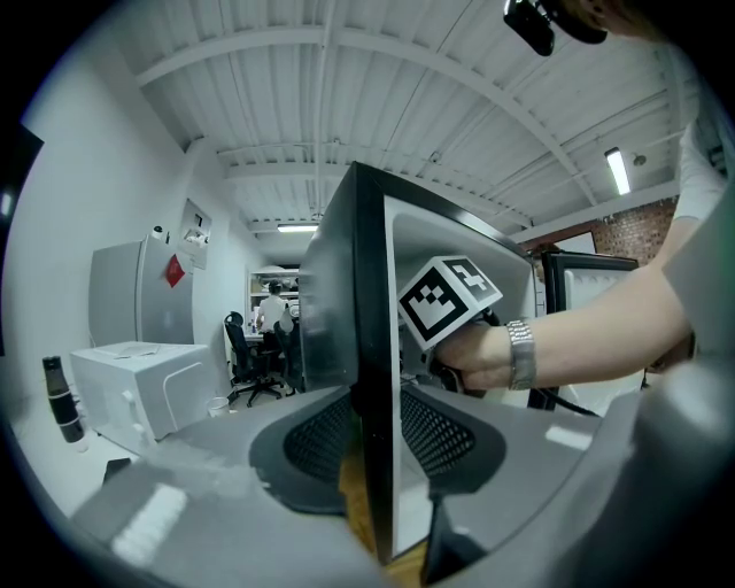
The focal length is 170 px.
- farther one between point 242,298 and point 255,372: point 242,298
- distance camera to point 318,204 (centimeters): 266
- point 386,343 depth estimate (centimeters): 11
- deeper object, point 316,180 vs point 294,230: point 294,230
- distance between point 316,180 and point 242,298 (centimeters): 238
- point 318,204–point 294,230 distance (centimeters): 60
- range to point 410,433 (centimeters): 9
